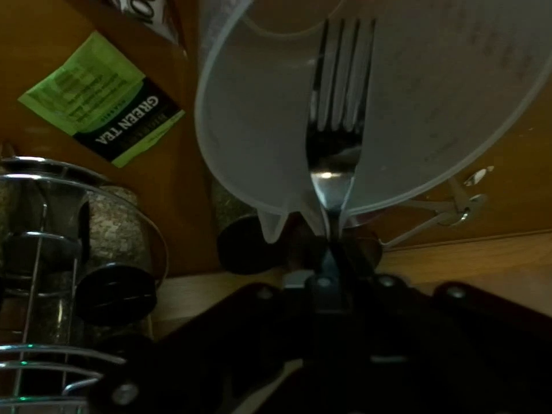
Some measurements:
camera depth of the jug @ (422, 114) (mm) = 200
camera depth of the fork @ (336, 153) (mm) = 163
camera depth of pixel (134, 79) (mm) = 260
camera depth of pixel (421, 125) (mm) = 199
